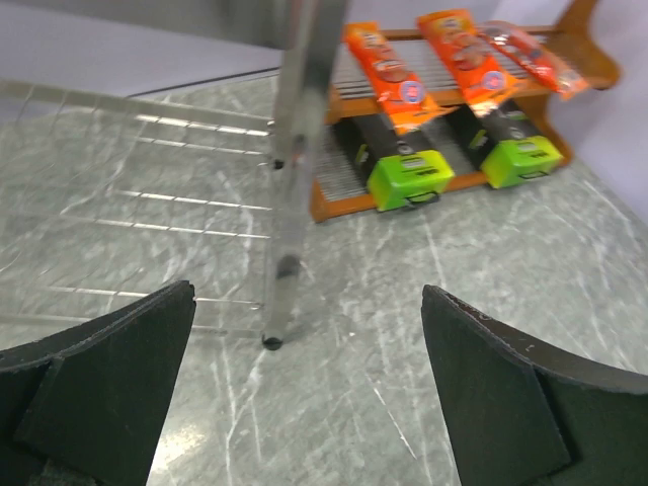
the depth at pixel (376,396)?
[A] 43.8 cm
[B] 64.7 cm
[A] 43.8 cm
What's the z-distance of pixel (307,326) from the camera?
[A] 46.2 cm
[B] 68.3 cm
[A] 46.2 cm
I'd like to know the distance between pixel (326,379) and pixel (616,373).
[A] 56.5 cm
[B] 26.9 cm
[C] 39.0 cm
[C] 39.0 cm
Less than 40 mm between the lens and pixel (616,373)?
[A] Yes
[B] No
[B] No
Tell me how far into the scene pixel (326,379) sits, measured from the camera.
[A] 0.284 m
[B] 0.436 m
[B] 0.436 m
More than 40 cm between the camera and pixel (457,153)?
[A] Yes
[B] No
[A] Yes
